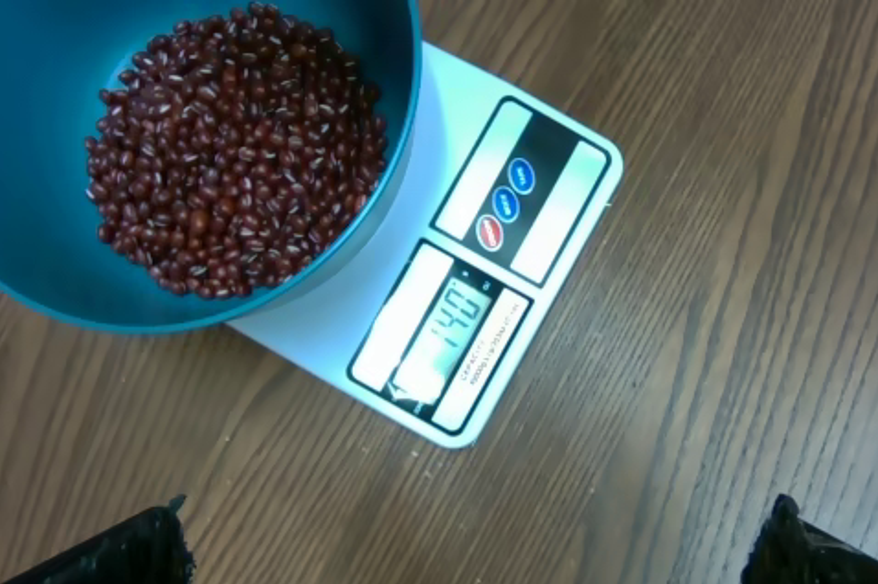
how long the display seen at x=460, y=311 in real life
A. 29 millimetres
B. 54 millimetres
B
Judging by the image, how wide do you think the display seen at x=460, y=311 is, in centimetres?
1.9 centimetres
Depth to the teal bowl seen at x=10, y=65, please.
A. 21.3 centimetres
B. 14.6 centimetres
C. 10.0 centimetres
A
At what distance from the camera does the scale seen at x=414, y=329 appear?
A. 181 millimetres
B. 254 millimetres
B
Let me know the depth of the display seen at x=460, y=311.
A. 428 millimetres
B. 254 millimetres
B
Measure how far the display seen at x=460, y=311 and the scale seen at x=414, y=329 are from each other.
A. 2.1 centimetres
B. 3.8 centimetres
A
